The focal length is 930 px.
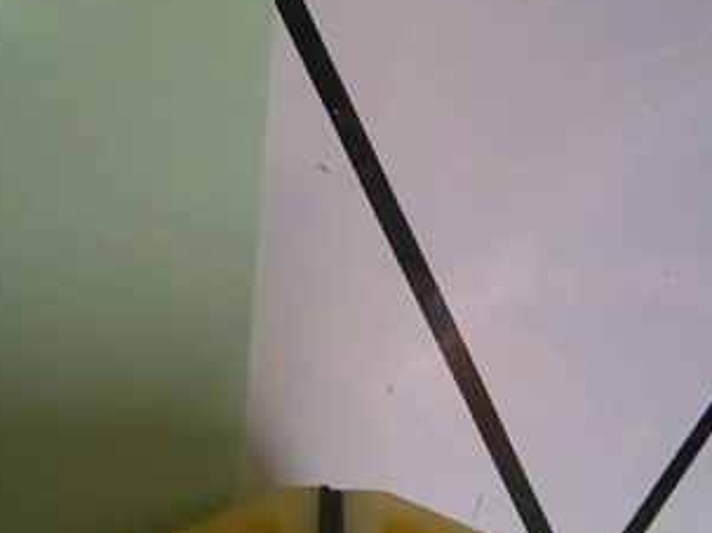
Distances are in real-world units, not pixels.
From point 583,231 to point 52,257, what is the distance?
3.25 inches

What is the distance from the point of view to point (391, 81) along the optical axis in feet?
0.364

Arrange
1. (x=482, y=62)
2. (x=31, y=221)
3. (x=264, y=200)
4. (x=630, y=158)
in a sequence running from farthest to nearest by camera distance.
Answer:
(x=630, y=158) > (x=482, y=62) > (x=264, y=200) > (x=31, y=221)

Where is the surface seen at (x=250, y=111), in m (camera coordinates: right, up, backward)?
(-0.010, 0.015, -0.089)

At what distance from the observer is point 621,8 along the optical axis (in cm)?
14.3

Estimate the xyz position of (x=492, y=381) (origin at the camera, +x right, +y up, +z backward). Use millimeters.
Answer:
(17, -15, -122)

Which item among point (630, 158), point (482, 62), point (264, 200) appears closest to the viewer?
point (264, 200)

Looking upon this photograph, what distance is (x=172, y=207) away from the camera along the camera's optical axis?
0.082 metres

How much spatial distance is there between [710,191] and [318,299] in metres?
0.085

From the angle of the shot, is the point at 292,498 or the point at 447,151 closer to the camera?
the point at 292,498

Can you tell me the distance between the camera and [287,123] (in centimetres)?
10.1

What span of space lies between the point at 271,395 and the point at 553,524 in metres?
0.050

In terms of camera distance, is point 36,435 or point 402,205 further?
point 402,205

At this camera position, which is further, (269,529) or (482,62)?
(482,62)

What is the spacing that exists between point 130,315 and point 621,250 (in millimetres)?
84

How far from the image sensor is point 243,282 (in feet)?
0.294

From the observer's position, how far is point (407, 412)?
0.112 meters

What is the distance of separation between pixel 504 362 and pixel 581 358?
1.6 centimetres

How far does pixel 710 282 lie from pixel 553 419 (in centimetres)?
4.6

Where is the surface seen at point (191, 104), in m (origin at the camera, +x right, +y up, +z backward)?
(-0.015, 0.015, -0.083)

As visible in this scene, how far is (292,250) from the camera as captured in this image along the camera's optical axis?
101mm

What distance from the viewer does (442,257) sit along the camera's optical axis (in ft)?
0.381

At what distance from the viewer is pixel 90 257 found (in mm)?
78
